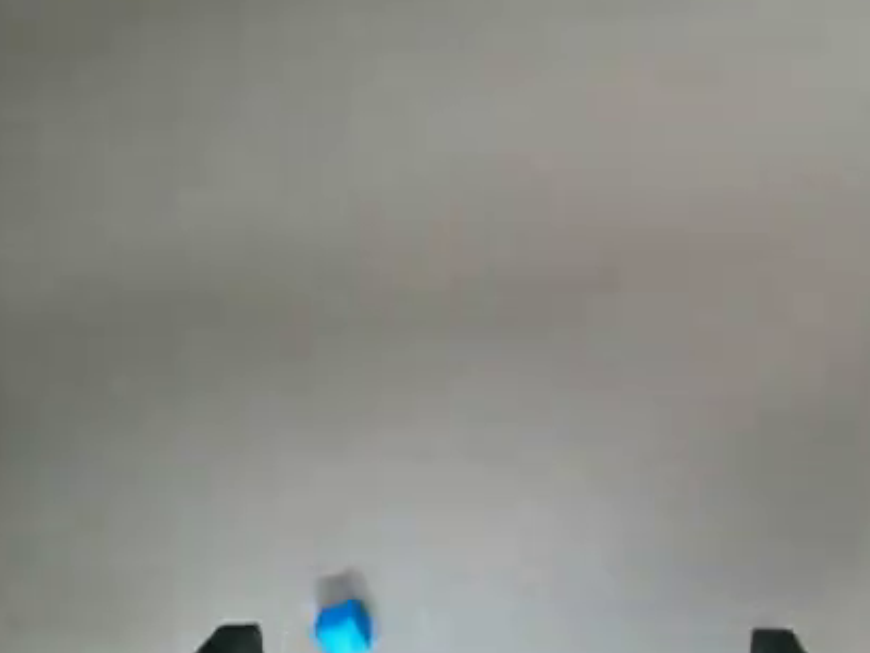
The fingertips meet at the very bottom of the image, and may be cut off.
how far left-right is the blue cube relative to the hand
Best guess: 3.8 inches to the left.
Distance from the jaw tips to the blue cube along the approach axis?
Looks like 8.6 inches.
